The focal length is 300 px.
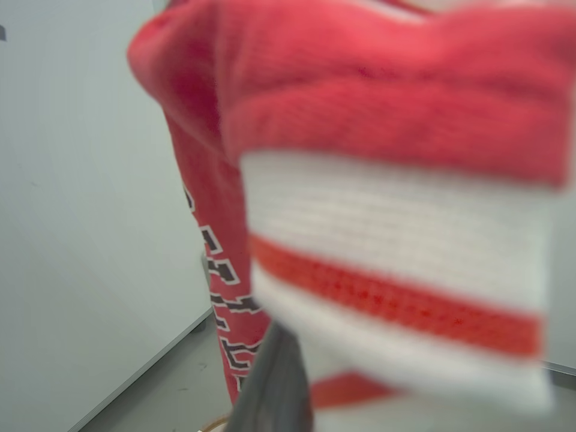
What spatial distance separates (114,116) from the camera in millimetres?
529

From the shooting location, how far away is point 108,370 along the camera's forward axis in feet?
1.950

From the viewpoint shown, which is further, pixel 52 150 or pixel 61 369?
pixel 61 369

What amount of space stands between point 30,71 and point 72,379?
502 mm

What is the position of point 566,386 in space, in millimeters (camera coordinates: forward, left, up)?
(559, -605, -375)

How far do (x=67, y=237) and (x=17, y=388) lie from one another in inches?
9.54

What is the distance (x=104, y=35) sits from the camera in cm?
48.8

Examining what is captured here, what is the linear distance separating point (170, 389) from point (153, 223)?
387mm

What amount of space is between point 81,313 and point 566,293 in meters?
0.873

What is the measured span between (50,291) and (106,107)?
0.312 m

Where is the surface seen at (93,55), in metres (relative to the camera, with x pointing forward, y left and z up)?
(0.482, 0.307, 0.254)

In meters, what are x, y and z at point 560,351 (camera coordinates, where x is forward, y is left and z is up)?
(0.521, -0.546, -0.274)

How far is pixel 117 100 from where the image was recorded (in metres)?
0.529

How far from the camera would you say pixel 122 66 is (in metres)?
0.526

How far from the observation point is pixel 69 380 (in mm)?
537

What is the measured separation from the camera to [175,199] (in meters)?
0.666

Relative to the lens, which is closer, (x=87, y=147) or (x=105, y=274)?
(x=87, y=147)

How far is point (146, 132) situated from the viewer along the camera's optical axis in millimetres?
583

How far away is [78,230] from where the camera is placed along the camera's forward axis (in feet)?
1.685

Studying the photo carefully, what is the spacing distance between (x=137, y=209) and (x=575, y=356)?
911mm
